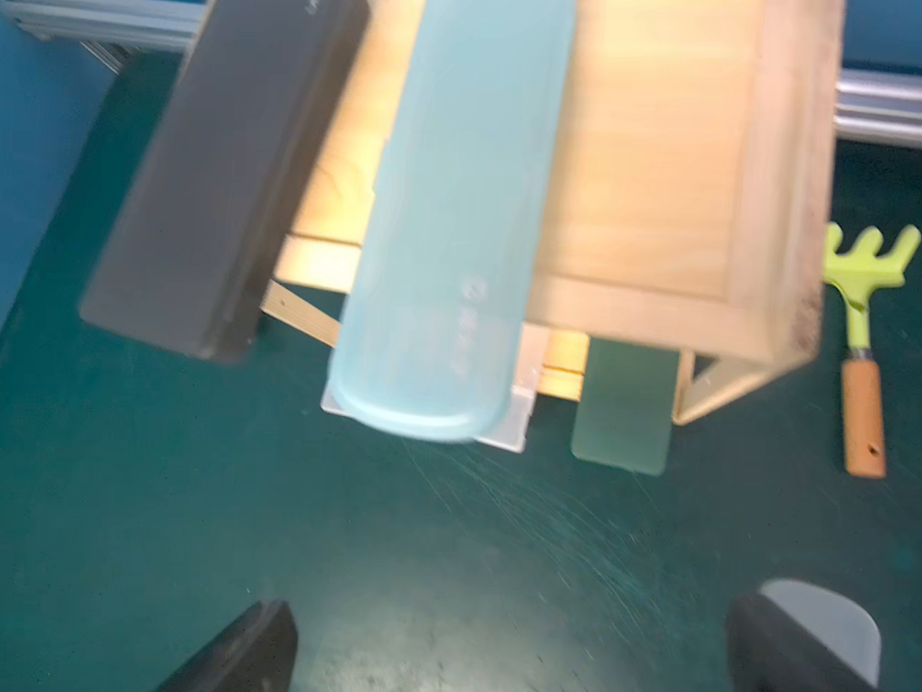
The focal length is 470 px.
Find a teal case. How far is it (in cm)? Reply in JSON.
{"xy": [438, 299], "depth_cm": 19.3}
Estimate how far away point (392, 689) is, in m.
0.375
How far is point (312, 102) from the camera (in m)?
0.219
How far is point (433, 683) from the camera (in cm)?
37.1
